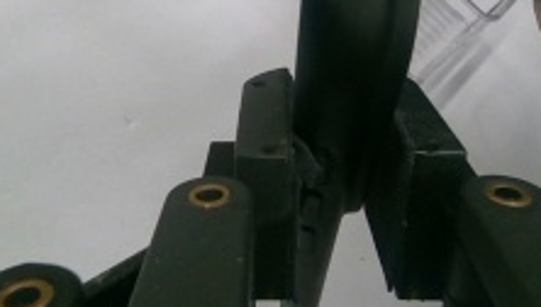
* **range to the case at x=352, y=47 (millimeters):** 75
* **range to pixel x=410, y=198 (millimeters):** 78
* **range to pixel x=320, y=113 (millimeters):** 85
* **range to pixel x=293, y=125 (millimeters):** 90
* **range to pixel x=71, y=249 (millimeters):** 232
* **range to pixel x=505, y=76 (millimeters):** 389
